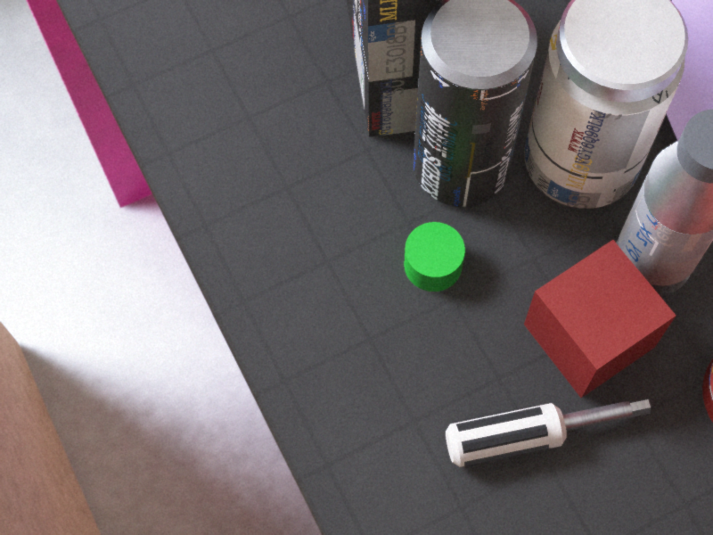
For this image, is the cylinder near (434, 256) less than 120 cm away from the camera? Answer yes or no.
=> yes
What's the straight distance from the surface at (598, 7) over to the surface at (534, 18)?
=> 15 cm or so.
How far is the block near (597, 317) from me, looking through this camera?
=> About 60 cm from the camera.
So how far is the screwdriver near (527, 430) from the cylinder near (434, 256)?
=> The distance is about 10 cm.
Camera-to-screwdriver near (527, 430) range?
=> The camera is 61 cm from the screwdriver near (527, 430).
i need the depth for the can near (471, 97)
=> Maybe 57 cm.
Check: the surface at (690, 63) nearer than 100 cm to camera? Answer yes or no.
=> yes
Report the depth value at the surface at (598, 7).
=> I'd estimate 57 cm.
